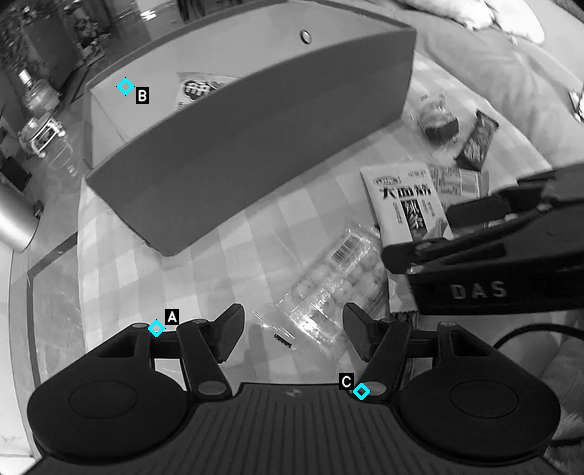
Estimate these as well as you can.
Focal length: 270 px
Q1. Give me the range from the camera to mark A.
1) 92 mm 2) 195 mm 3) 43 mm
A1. 2)

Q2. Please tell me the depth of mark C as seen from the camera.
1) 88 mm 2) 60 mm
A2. 2)

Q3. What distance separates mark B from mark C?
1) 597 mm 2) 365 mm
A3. 2)

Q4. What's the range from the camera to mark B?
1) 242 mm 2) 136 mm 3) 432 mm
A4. 1)

